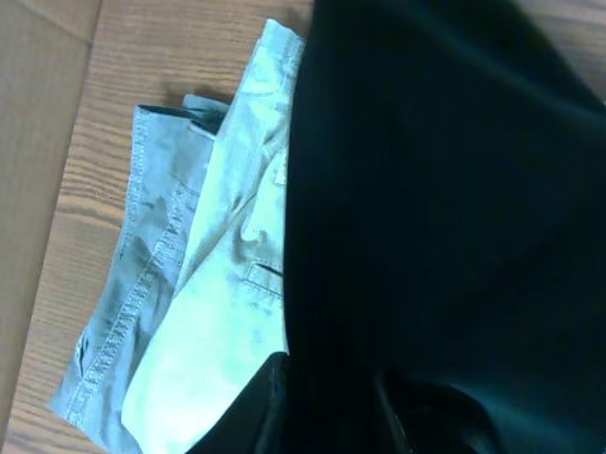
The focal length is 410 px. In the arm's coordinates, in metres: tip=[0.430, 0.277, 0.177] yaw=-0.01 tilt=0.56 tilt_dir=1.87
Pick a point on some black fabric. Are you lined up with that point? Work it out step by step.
Black fabric: at (508, 227)
Spot straight below the gripper: (376, 303)
Gap right in the picture ≈ 0.079 m
Gap up in the picture ≈ 0.047 m
Picture right, in the arm's axes = (cos(yaw), sin(yaw)) = (cos(-0.01), sin(-0.01)) = (1.000, -0.010)
Picture up, in the arm's axes = (-sin(yaw), cos(yaw)) = (0.010, 1.000)
Move = gap right · picture right + gap up · picture up = 0.079 · (1.000, -0.010) + 0.047 · (0.010, 1.000) = (0.079, 0.046) m
Target = tip + move = (0.430, 0.277) + (0.079, 0.046) = (0.509, 0.323) m
Length of the move = √(0.079² + 0.046²) = 0.091 m
Lined up (within 0.02 m)? 0.091 ≥ 0.02, so no
